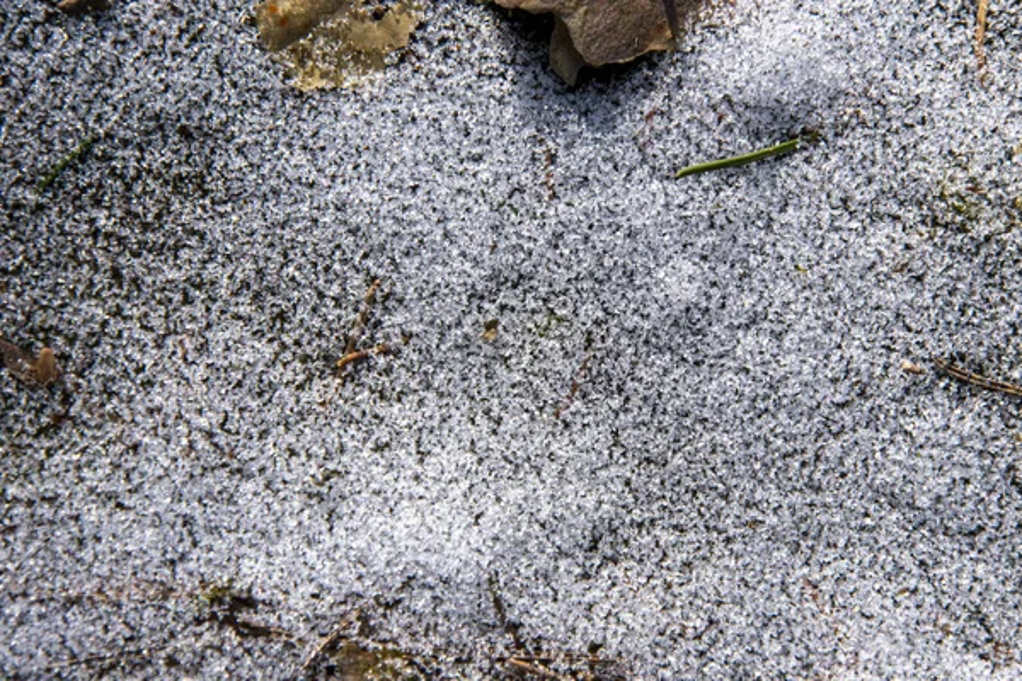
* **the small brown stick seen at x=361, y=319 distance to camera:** 0.177 m
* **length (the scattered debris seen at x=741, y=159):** 0.024 m
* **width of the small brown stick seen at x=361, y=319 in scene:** 0.002 m
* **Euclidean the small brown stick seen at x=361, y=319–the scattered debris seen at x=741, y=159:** 0.078 m
